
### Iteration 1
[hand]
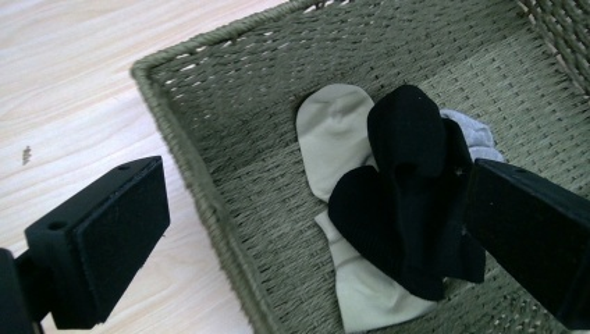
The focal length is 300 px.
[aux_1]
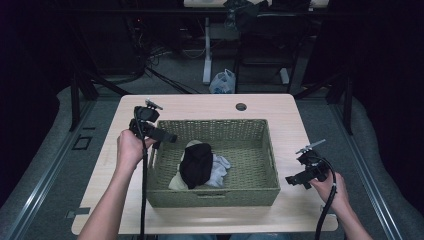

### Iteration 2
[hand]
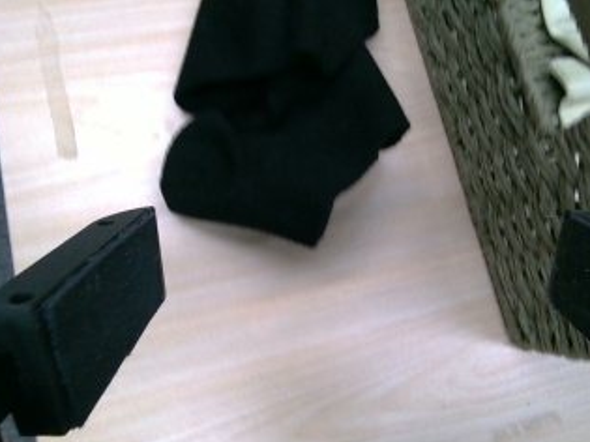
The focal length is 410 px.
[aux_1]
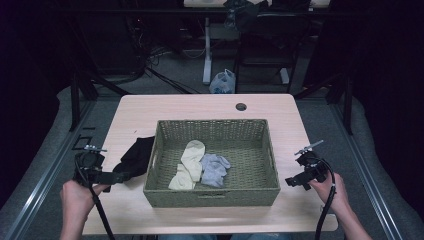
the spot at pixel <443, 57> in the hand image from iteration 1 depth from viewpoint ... 309 millimetres.
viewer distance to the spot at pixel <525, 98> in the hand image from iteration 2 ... 159 millimetres.
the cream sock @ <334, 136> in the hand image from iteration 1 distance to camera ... 270 millimetres.
